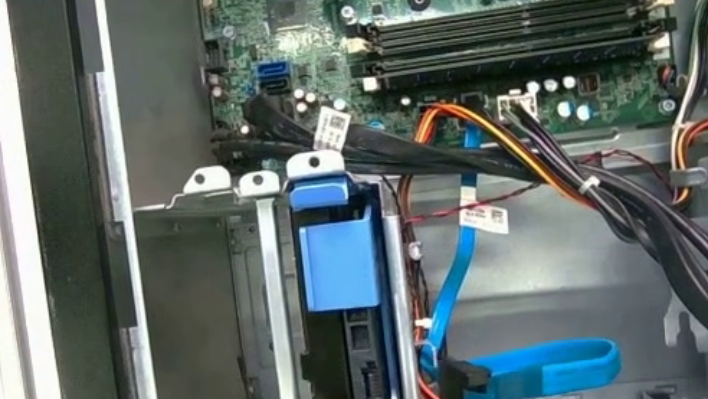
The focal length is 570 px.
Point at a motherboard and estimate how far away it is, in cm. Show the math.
Position in the image: (374, 3)
Edges: (202, 12), (669, 12)
Apparent span = 669 − 202 = 467 px
Physical span ≈ 24.5 cm
Depth = focal length × physical span / apparent span = 570 × 24.5 / 467 = 29.9 cm
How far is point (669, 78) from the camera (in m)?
0.28
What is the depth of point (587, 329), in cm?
31.8
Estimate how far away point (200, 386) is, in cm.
25.8
